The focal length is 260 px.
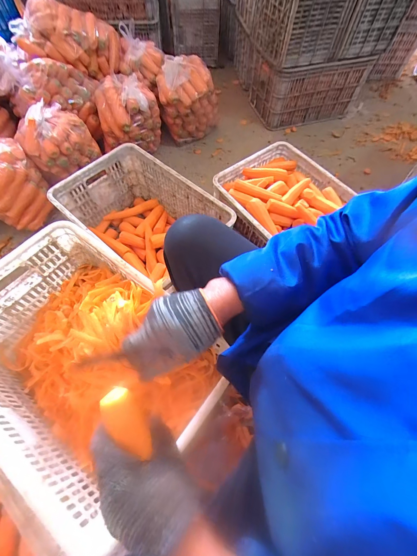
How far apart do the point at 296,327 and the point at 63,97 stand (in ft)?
4.446

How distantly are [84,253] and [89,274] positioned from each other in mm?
78

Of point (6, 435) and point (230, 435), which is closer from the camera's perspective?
point (6, 435)

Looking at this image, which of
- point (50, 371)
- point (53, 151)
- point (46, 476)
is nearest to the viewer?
point (46, 476)

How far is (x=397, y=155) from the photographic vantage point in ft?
4.297

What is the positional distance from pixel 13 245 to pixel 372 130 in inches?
73.02

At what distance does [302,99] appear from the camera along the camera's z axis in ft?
4.241

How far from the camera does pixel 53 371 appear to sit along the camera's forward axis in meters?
0.695

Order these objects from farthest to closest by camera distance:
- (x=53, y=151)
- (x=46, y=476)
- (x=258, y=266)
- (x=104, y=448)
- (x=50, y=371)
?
(x=53, y=151), (x=50, y=371), (x=46, y=476), (x=258, y=266), (x=104, y=448)

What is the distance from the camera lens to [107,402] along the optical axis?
0.288 meters

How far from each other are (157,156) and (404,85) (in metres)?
1.650

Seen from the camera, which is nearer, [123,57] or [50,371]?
[50,371]

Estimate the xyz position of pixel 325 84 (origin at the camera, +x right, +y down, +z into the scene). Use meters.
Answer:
(0.573, -0.948, 1.255)

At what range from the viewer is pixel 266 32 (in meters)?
1.355

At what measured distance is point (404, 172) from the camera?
1234mm

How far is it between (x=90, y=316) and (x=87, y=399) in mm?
202

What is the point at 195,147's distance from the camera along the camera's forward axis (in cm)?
135.6

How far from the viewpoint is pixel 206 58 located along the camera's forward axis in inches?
78.08

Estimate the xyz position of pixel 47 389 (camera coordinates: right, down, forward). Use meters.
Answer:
(-0.426, 0.295, 0.676)

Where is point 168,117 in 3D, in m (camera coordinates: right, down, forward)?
(-0.197, -0.789, 1.252)

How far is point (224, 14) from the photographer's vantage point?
76.09 inches

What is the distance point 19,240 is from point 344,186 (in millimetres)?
1240

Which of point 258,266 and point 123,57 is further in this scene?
point 123,57
